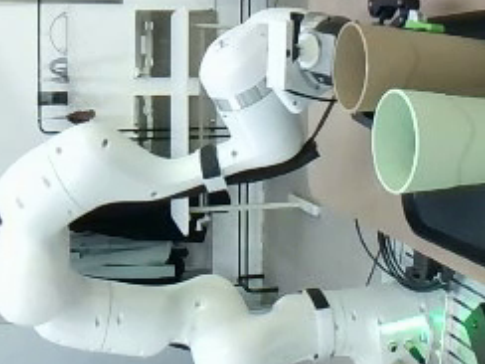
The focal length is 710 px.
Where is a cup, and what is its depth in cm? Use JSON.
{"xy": [436, 140], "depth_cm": 55.0}
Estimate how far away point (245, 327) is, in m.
1.038
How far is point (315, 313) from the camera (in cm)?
111.2
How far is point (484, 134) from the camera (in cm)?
56.9
